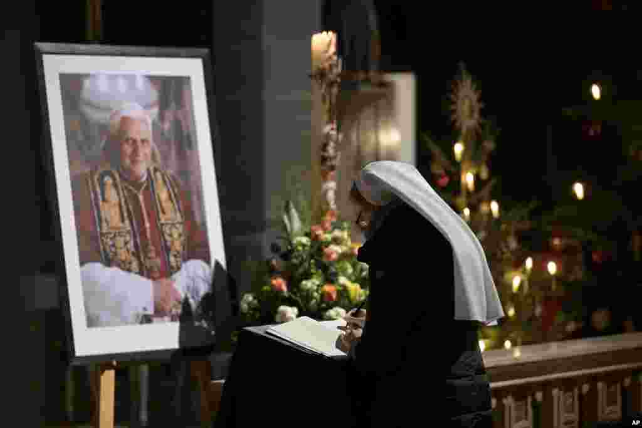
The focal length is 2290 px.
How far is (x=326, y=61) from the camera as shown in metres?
9.22

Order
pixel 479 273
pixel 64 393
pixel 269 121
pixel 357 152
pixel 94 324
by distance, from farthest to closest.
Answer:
pixel 357 152 → pixel 64 393 → pixel 269 121 → pixel 94 324 → pixel 479 273

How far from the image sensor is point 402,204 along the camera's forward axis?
20.8 feet

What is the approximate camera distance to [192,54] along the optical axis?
901 cm

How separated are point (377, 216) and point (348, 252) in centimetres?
250

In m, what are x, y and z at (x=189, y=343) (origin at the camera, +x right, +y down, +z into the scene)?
(-0.50, 0.49, 8.73)

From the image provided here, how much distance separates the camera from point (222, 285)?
893 centimetres

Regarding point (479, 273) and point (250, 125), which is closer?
point (479, 273)

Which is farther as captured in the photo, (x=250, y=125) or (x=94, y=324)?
(x=250, y=125)

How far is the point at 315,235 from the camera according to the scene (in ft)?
29.1

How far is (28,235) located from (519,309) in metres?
3.18

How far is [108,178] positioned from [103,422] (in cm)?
92

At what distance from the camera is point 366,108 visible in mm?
15794

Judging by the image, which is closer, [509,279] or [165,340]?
[165,340]

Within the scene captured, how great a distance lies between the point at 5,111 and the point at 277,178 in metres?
1.45

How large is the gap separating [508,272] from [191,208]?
4230 mm

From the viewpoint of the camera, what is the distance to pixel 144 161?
29.0 feet

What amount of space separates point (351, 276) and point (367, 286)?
4.5 inches

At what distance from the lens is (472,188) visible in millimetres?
13143

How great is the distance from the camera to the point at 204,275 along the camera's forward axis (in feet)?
29.2

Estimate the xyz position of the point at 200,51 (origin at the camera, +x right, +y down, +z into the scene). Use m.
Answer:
(-0.47, -0.64, 9.03)

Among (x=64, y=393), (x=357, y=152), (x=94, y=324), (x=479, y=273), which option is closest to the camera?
(x=479, y=273)

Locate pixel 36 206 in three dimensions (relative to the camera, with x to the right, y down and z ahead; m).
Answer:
(-1.37, -0.04, 11.01)
